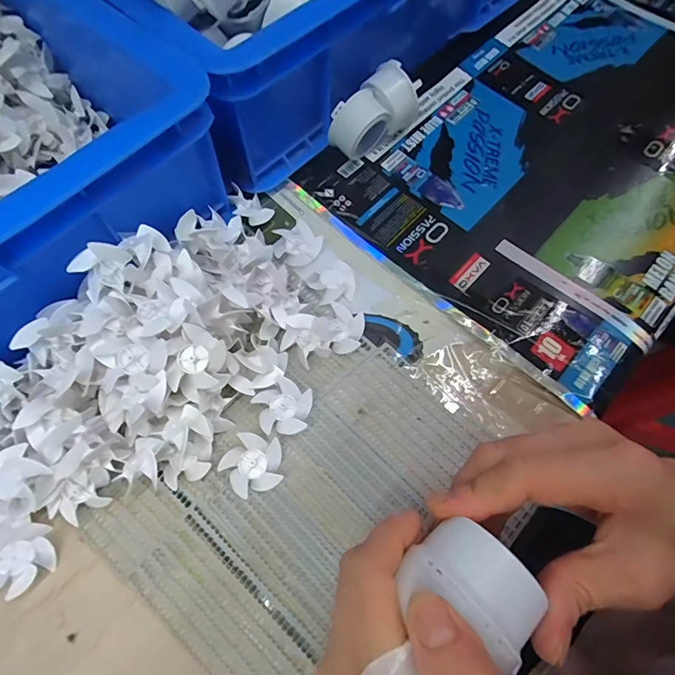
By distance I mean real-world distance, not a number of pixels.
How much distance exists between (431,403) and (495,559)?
0.486 ft

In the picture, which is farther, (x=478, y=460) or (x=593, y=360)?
(x=593, y=360)

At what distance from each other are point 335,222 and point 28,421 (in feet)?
0.854

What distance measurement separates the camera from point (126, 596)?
0.252 metres

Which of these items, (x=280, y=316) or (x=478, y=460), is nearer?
(x=478, y=460)

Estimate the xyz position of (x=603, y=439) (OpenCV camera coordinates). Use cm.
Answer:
(11.1, 4.3, 17.6)

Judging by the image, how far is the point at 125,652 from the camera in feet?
0.796

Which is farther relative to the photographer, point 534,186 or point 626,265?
point 534,186

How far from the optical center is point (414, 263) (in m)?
0.345

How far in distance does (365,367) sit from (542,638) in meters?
0.188

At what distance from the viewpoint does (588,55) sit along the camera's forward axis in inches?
17.64

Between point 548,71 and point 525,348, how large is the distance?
32.1 cm

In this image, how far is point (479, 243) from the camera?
35.0cm

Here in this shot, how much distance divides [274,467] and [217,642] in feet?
0.333

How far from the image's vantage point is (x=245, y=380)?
28.7 centimetres

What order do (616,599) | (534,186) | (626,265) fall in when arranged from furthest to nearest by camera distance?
(534,186)
(626,265)
(616,599)

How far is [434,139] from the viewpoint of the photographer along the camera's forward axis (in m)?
0.394

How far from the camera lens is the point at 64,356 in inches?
10.35

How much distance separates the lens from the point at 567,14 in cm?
46.7

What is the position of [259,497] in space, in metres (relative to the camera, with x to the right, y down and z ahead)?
(-0.051, 0.104, 0.273)

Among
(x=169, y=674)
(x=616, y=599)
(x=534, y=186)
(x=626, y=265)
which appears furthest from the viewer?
(x=534, y=186)

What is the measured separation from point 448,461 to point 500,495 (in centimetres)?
11.7

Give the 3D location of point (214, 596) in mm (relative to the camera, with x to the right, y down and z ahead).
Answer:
(-75, 157, 254)
